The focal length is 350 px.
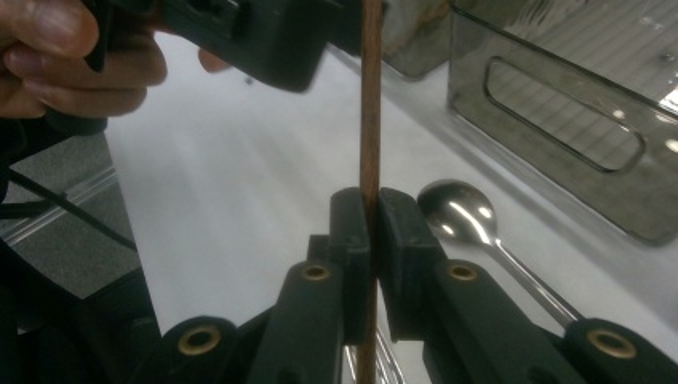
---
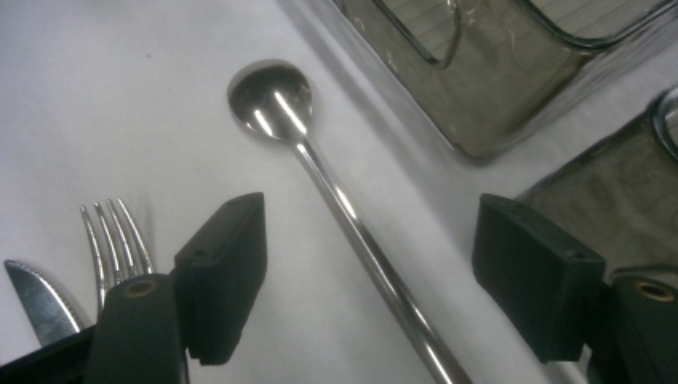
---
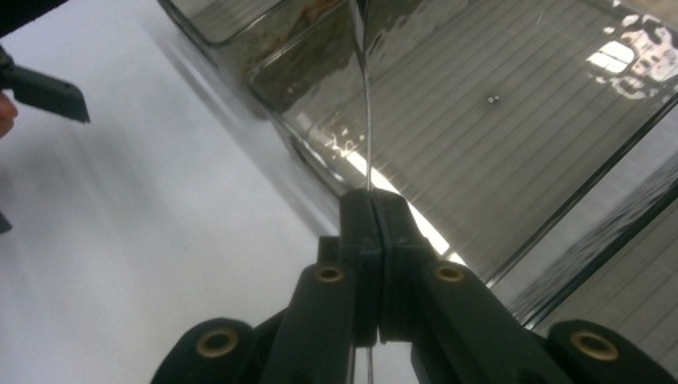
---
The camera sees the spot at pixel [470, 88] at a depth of 247 mm.
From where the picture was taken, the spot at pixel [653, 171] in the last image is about 208 mm away.
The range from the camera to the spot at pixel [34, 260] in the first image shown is 1107 mm.
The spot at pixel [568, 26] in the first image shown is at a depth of 269 mm.
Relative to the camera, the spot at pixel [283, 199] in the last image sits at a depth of 239 mm.
